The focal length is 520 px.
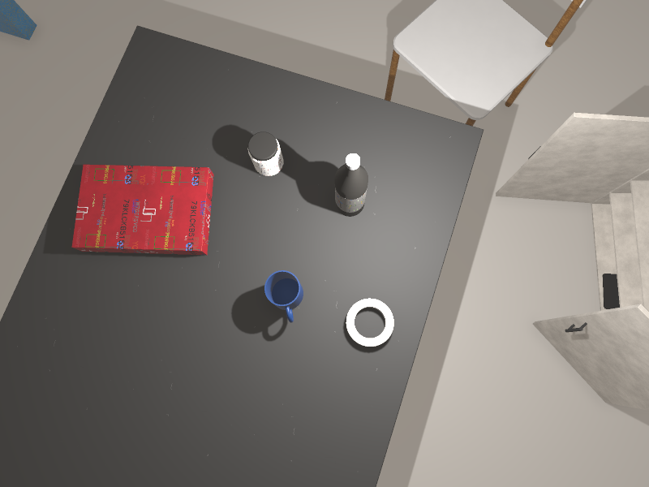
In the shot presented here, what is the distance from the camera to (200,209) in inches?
51.21

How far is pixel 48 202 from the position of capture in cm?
227.6

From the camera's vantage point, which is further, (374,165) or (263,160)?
(374,165)

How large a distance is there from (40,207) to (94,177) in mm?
1151

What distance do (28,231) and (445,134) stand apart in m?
1.838

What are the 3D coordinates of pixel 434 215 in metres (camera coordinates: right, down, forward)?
(0.283, -0.072, 1.337)

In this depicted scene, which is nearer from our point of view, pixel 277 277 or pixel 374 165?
pixel 277 277

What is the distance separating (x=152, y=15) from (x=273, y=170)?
1586 millimetres

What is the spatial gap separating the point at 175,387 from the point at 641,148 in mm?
1560

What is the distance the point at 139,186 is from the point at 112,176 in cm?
7.6

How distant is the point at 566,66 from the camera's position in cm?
234.3

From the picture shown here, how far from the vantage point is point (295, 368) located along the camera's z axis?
1.267 metres

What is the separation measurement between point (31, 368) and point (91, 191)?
1.513 ft

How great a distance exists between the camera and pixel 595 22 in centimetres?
238.6

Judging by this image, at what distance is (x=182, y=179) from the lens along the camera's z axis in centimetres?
131.9

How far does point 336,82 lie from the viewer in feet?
7.738

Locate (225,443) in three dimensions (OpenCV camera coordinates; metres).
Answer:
(-0.234, 0.475, 1.235)

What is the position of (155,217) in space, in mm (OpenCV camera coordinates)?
(-423, -64, 1300)

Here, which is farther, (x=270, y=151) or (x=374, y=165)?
(x=374, y=165)

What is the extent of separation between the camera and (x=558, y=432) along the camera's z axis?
6.637 ft

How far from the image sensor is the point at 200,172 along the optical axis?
1321 millimetres
